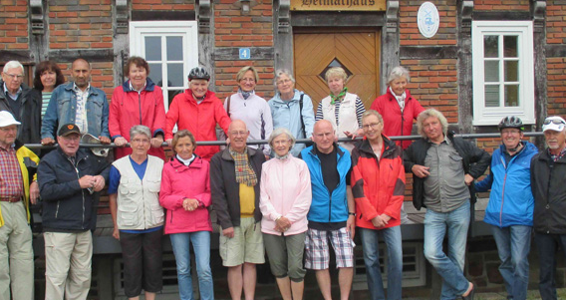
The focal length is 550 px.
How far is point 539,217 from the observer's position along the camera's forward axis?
15.5 ft

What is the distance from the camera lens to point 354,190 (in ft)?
16.3

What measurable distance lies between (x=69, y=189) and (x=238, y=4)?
3.57m

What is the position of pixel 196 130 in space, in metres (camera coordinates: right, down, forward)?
(-0.84, -0.19, 5.30)

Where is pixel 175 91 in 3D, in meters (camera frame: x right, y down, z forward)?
(-1.37, -0.75, 6.91)

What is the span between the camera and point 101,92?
17.4 feet

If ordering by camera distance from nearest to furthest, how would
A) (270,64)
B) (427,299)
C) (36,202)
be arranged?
(36,202), (427,299), (270,64)

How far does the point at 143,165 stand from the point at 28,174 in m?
1.01

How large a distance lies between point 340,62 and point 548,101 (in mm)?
2900

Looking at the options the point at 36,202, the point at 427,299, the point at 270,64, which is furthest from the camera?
the point at 270,64

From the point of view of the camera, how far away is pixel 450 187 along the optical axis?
509cm

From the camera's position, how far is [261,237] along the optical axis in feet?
15.9

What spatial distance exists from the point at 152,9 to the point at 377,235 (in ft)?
13.1

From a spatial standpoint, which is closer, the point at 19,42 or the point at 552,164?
the point at 552,164

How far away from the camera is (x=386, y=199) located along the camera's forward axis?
16.3ft

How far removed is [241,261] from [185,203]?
738mm

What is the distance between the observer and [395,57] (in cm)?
730

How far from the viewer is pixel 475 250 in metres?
6.22

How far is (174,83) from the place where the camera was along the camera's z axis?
6.91m

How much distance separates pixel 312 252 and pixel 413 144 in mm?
1431

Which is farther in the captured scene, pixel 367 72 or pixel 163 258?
pixel 367 72

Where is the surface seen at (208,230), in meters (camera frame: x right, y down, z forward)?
(-0.66, 0.71, 4.77)
